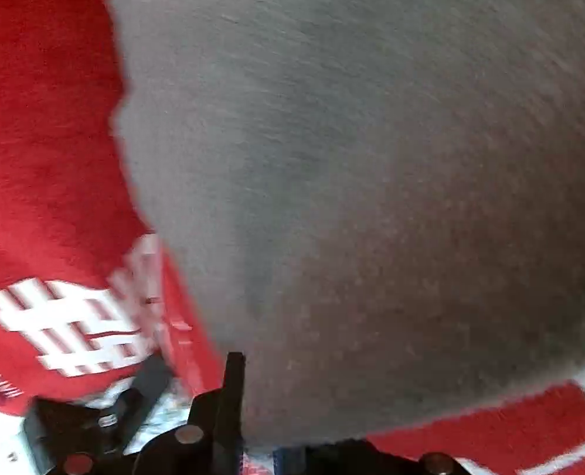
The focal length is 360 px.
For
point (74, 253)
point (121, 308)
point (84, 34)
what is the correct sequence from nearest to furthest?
point (84, 34), point (74, 253), point (121, 308)

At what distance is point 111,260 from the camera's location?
0.42 m

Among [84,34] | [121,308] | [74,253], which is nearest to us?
[84,34]

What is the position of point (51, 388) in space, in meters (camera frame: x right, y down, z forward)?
(-0.484, 0.298, 0.569)

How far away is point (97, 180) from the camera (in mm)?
330

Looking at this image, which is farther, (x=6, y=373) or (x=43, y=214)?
(x=6, y=373)

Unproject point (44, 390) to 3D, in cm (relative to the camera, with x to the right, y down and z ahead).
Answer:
(-50.4, 30.6, 56.5)

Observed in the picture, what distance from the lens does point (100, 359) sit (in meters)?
0.57

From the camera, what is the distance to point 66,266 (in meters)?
0.37

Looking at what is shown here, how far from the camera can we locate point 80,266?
0.38m

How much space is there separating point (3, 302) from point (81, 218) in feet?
0.65

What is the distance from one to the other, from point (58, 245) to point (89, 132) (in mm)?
134

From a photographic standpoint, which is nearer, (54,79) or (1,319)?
(54,79)

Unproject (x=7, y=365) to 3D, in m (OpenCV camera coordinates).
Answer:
(-0.498, 0.216, 0.463)

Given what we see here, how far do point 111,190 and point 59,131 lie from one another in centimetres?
10.6

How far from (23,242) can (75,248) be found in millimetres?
63

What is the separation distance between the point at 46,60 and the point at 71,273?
0.894ft

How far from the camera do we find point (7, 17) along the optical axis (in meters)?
0.16

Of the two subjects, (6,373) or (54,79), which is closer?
(54,79)

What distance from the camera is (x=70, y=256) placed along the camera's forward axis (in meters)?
0.36

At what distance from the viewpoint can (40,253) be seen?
0.33m

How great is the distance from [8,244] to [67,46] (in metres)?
0.22

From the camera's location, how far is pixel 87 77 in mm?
248
